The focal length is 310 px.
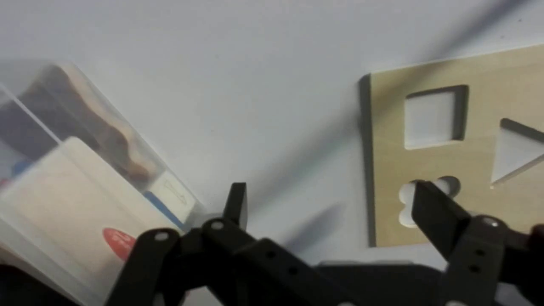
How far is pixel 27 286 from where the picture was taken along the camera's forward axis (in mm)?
134

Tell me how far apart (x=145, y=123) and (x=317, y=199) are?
12.1cm

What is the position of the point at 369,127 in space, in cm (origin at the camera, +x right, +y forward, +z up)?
(5.7, 18.8, 1.7)

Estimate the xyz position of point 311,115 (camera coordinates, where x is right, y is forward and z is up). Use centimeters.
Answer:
(2.2, 18.6, 2.3)

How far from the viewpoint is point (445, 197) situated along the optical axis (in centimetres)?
13.6

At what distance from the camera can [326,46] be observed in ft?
0.557

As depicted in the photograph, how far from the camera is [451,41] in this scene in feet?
0.544

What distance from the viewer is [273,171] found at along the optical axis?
203 mm

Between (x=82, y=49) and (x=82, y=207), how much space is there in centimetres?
9.8

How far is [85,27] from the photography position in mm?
170

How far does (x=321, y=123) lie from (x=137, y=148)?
112 mm

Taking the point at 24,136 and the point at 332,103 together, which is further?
the point at 332,103

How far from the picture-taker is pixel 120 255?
0.133 meters

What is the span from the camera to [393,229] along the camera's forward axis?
0.721 feet

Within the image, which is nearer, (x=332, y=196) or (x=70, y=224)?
(x=70, y=224)

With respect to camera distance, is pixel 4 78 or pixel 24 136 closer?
pixel 24 136

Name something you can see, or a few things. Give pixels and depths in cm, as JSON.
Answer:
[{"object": "cream box", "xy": [72, 199], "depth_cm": 12.6}, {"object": "board", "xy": [389, 161], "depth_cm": 19.7}]
